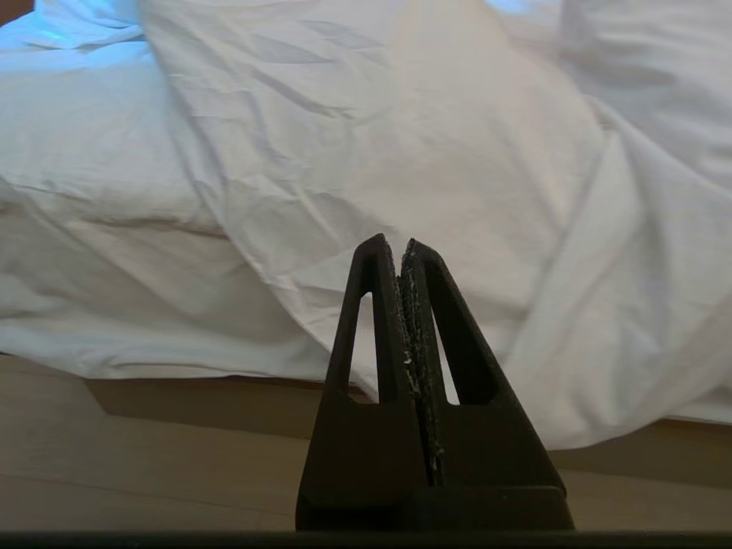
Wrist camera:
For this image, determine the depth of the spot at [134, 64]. 61.4 centimetres
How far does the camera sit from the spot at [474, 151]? 36.6 centimetres
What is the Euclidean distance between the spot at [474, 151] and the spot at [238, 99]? 22.0 centimetres
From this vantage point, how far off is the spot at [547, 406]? 35.4 centimetres
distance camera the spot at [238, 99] 44.3 centimetres
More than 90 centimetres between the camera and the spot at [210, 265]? no
